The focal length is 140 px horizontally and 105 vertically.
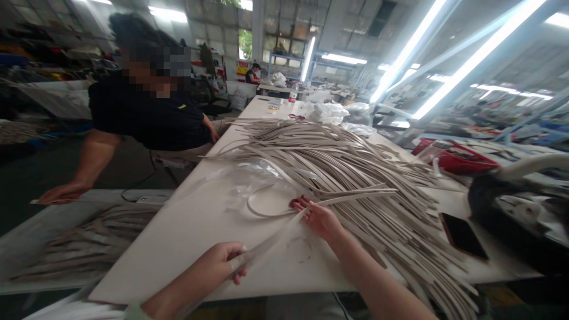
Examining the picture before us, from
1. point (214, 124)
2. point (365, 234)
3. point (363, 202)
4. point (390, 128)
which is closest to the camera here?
point (365, 234)

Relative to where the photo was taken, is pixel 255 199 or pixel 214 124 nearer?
pixel 255 199

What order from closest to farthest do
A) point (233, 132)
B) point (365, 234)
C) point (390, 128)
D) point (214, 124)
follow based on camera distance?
point (365, 234) → point (233, 132) → point (214, 124) → point (390, 128)

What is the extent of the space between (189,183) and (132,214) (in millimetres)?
530

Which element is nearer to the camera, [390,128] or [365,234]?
[365,234]

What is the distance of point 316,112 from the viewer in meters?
1.041

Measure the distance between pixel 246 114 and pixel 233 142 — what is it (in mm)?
700

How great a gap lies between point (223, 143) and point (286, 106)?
132.1 cm

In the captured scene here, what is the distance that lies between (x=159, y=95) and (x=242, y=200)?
63.5cm

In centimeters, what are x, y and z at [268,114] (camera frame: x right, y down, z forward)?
(-15.4, -57.1, 127.1)

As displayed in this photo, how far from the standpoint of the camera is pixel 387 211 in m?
0.438

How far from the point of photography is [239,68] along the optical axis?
20.277ft

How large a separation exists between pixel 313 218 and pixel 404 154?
2.798 feet

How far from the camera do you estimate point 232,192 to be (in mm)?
447

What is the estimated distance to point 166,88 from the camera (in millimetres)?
562

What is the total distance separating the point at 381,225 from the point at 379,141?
37.88 inches

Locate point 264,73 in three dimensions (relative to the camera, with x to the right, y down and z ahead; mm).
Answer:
(-1010, -5621, 6637)

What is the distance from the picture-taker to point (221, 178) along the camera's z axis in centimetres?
50.3

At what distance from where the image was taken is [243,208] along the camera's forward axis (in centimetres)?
40.4

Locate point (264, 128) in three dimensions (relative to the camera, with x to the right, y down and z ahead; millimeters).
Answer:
(-145, -298, 938)

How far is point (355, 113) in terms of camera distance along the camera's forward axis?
124.2cm

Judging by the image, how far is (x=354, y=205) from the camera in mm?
444

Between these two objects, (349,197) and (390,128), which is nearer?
(349,197)
